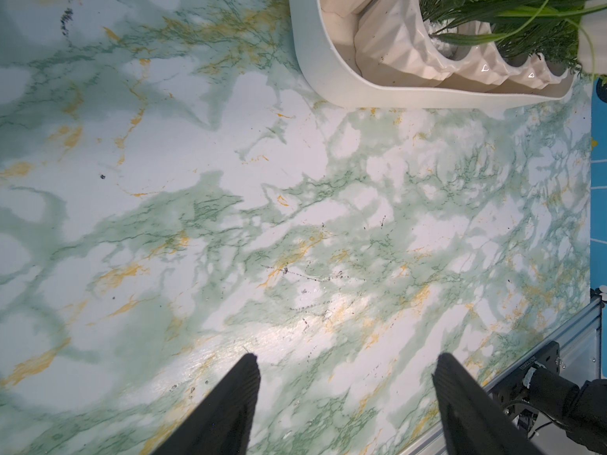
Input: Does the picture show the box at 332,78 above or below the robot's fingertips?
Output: above
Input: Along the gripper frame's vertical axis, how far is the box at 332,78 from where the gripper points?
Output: up: 0.087 meters
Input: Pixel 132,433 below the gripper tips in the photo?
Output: yes
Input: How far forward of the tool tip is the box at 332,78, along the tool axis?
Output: about 0.164 meters
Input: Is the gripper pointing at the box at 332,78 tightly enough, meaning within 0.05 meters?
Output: no
